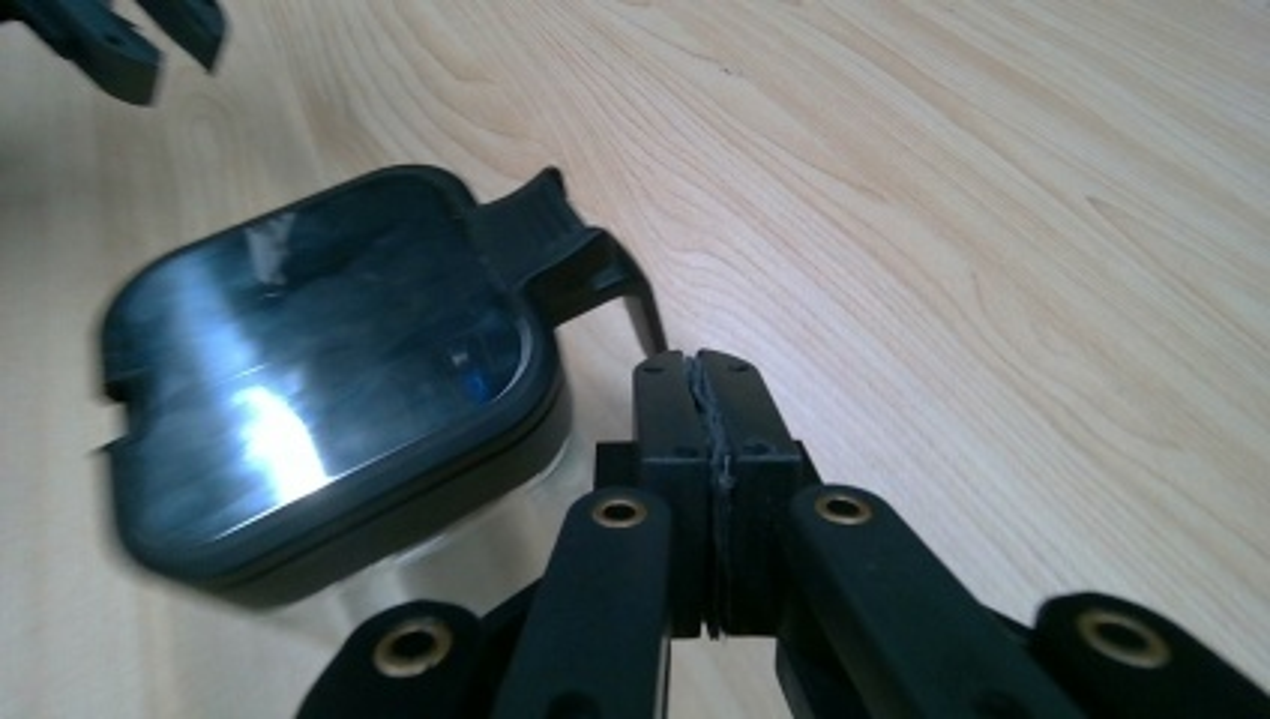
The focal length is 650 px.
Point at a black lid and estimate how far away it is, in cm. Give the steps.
Position in the image: (333, 366)
Edges: (113, 467), (632, 265)
Span in the image = √((632 − 113)² + (467 − 265)²) = 557 px
Physical span ≈ 9.3 cm
Depth = focal length × physical span / span in the image = 650 × 9.3 / 557 = 10.9 cm
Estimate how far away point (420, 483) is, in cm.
10.3
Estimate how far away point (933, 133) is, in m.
0.27
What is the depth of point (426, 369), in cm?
11.2
